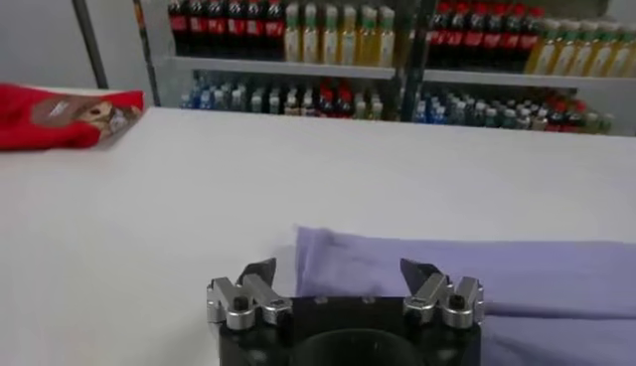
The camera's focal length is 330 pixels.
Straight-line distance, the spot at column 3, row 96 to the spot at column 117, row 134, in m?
0.18m
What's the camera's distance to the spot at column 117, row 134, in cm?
49cm
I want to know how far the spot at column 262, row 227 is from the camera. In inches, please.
13in
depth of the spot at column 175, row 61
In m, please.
1.26m
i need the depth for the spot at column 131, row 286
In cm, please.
26cm
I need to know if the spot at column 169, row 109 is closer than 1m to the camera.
yes
